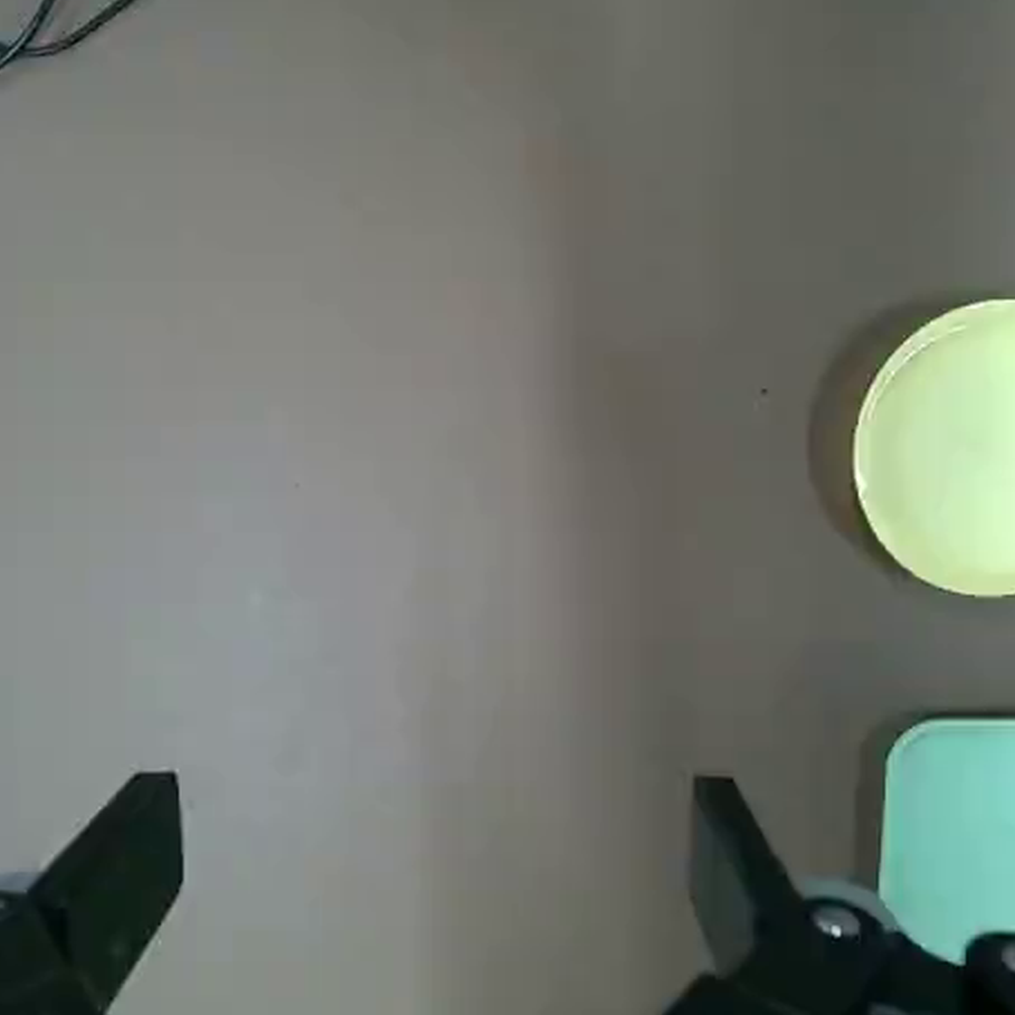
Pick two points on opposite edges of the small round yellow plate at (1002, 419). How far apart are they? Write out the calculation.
Real span: about 18.7 cm
Edges: (999, 300), (999, 595)
Apparent span = 595 - 300 = 295 px
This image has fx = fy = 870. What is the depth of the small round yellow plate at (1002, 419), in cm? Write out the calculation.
Depth = focal length * real span / apparent span = 870 * 18.7 / 295 = 55.1 cm
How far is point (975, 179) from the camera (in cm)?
54.0
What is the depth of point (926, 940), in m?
0.587
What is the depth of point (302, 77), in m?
0.525
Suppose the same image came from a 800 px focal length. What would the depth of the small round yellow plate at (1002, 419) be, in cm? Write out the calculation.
Depth = focal length * real span / apparent span = 800 * 18.7 / 295 = 50.7 cm
